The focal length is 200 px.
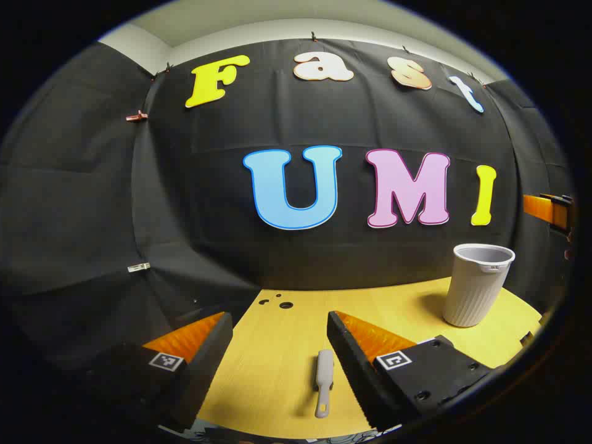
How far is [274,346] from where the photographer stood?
0.45 metres

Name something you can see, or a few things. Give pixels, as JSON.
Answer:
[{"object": "ribbed bin", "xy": [477, 285]}]

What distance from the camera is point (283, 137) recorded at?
66.5 centimetres

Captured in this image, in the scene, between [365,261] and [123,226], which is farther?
[365,261]

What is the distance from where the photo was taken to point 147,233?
58.7 cm

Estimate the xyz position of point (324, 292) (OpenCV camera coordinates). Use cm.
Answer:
(12.9, 34.4, 79.6)

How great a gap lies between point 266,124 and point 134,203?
60.8 cm

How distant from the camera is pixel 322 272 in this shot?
76.8 centimetres

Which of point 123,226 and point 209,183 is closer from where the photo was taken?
point 123,226

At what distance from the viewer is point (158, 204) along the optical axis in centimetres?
64.3

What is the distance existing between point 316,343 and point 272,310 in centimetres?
24.8

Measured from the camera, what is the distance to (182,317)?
2.073 ft

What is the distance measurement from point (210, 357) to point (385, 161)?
78.2cm

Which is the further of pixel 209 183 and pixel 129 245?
pixel 209 183

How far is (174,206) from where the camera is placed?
696mm

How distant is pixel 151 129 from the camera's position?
2.127 feet

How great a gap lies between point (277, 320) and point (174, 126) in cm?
99.0

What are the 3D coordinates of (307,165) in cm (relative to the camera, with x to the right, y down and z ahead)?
(4.4, -23.0, 68.4)
